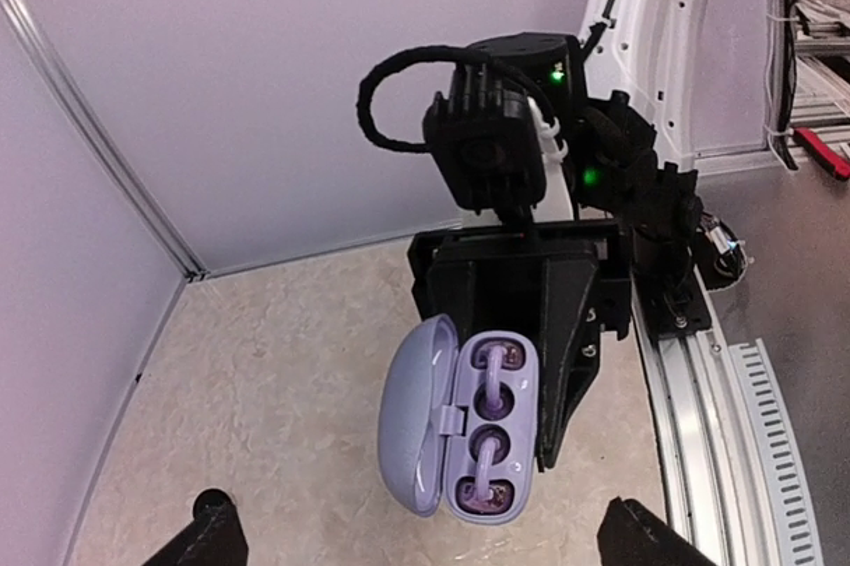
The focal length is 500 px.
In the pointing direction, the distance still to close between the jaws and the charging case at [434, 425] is 4.9 centimeters.
